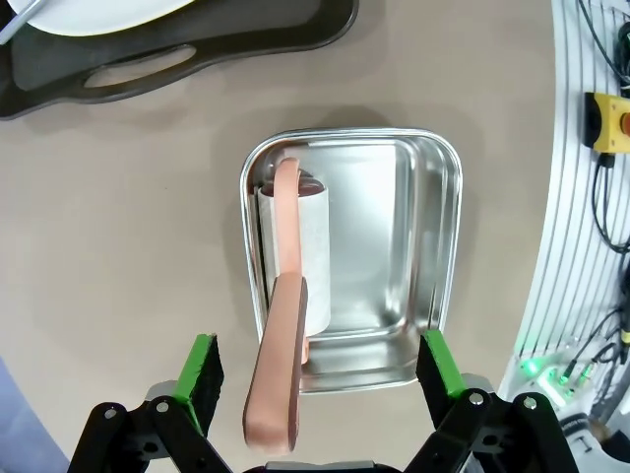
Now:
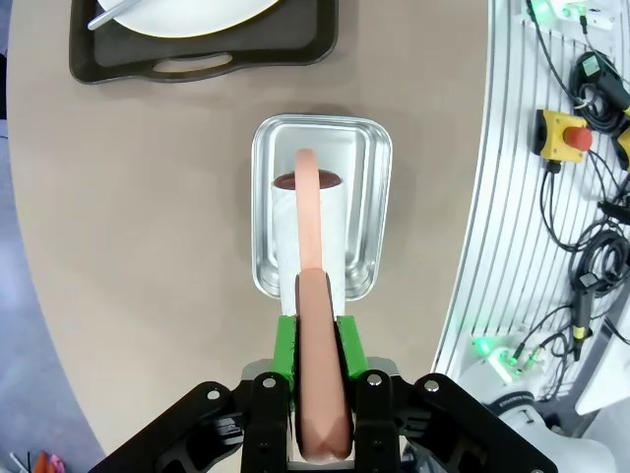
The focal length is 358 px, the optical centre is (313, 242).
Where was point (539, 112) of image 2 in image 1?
[589, 96]
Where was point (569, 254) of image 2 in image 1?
[619, 256]
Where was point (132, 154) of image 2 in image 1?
[78, 207]
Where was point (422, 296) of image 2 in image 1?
[483, 347]
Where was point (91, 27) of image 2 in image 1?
[1, 41]
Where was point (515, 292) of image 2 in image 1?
[565, 304]
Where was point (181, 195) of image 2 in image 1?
[152, 258]
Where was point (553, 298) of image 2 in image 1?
[603, 304]
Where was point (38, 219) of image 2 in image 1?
out of view
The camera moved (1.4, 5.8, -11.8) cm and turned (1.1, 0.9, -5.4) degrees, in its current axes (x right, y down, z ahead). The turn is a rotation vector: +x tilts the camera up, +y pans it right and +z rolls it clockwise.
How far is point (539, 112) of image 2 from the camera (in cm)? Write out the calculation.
Match in image 1: (589, 96)
Lens distortion: too large to triangulate
Depth by eye ≈ 48.8 cm
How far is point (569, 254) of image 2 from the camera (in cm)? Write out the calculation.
Match in image 1: (619, 256)
Lens distortion: too large to triangulate
Depth by eye ≈ 59.7 cm
